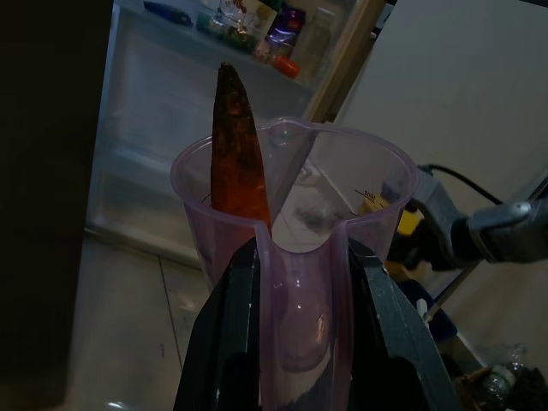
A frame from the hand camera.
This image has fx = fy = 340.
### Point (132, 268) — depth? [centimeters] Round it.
About 95 cm from the camera.

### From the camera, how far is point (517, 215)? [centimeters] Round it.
Approximately 31 cm.

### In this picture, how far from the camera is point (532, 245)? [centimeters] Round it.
Its depth is about 31 cm.

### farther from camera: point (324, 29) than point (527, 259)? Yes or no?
yes

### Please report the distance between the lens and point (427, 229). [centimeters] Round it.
It's about 38 cm away.

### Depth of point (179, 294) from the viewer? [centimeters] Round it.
I'd estimate 95 cm.

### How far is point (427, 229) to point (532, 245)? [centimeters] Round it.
It's about 10 cm.

